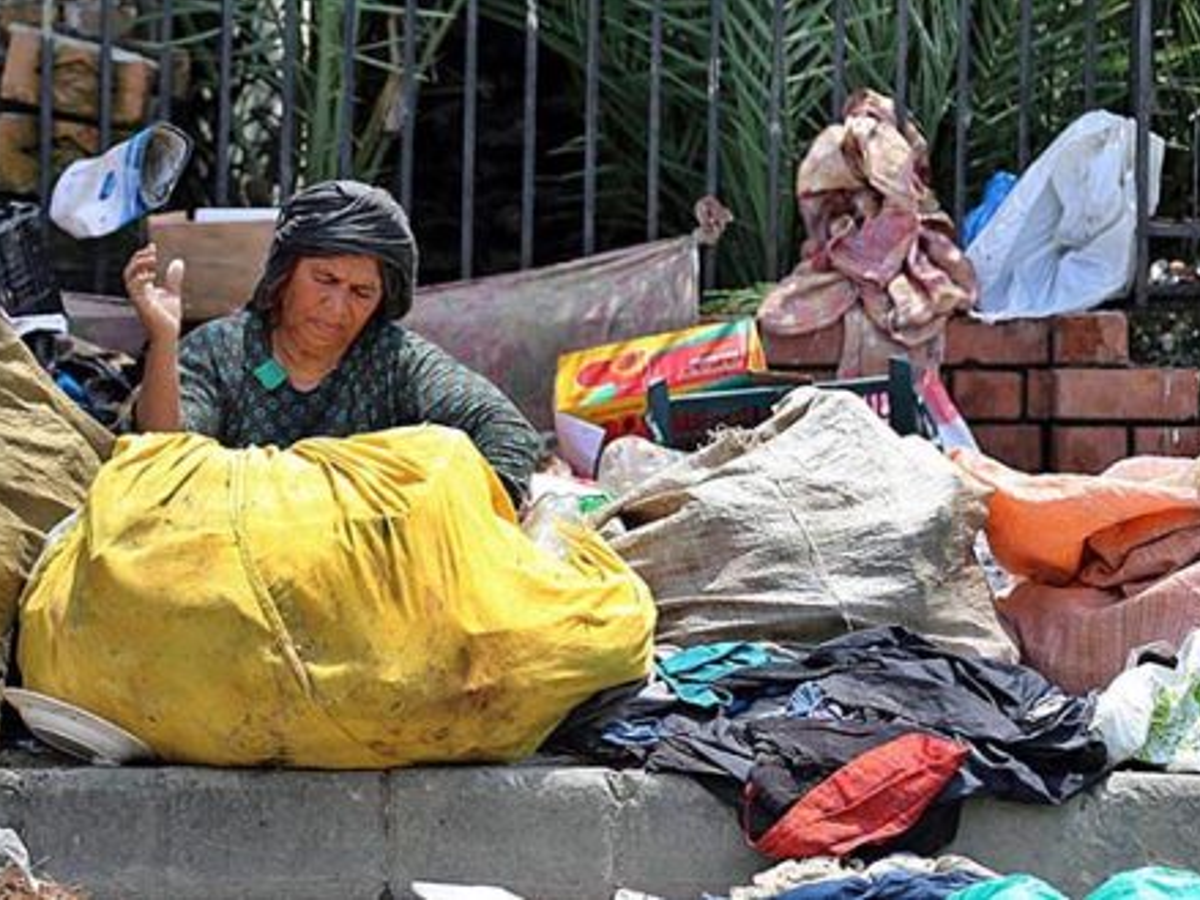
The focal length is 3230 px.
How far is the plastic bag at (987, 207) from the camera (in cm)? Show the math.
Edges: (1012, 170), (963, 240)
Real size ≈ 19.3 cm
Size in the image = √((1012 - 963)² + (240 - 170)²) = 85 px
Depth = focal length × real size / size in the image = 3230 × 19.3 / 85 = 733.4 cm
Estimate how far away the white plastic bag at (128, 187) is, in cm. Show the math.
Edges: (50, 219), (191, 150)
Real size ≈ 35.3 cm
Size in the image = √((191 - 50)² + (219 - 150)²) = 157 px
Depth = focal length × real size / size in the image = 3230 × 35.3 / 157 = 726.2 cm
